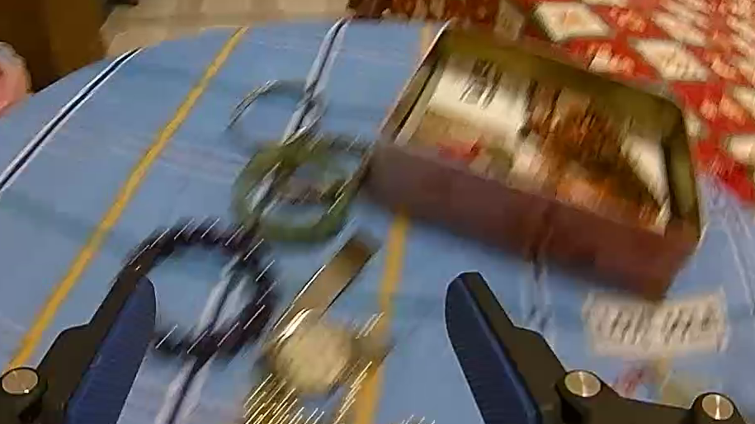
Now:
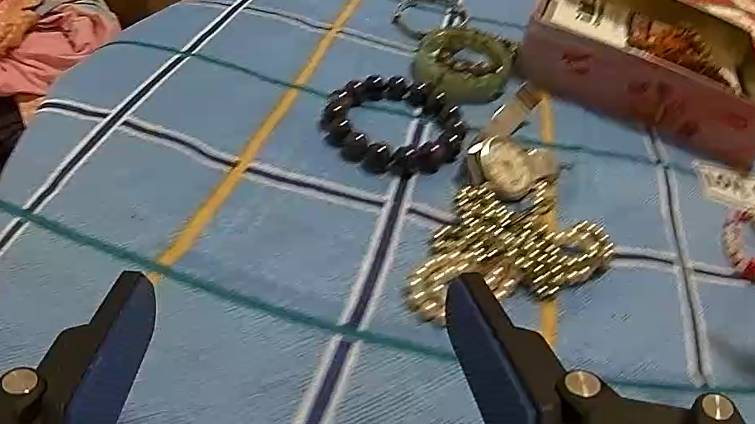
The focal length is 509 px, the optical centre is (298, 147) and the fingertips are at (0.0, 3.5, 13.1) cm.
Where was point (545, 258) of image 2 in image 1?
out of view
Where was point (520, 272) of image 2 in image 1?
out of view
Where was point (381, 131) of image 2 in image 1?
[175, 305]
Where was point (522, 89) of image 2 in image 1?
[359, 233]
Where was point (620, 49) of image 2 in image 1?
[506, 147]
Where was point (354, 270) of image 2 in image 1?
out of view
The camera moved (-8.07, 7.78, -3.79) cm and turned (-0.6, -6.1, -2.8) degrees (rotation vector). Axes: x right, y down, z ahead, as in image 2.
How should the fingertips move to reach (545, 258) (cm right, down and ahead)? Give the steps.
Same point in image 1: out of view, so can't triangulate
Depth by eye ≈ 19.8 cm
Right of the camera ≈ 10.7 cm
Down from the camera ≈ 4.8 cm
From the fingertips = (right, down, depth) - fingertips = (10.7, 4.8, 19.8) - (0.0, 3.5, 13.1) = (10.7, 1.3, 6.7) cm
Between the fingers? no
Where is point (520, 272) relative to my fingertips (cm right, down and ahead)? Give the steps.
Same point in image 1: out of view, so can't triangulate
Depth by eye ≈ 19.5 cm
Right of the camera ≈ 9.3 cm
Down from the camera ≈ 5.3 cm
From the fingertips = (right, down, depth) - fingertips = (9.3, 5.3, 19.5) - (0.0, 3.5, 13.1) = (9.3, 1.8, 6.4) cm
Between the fingers? no
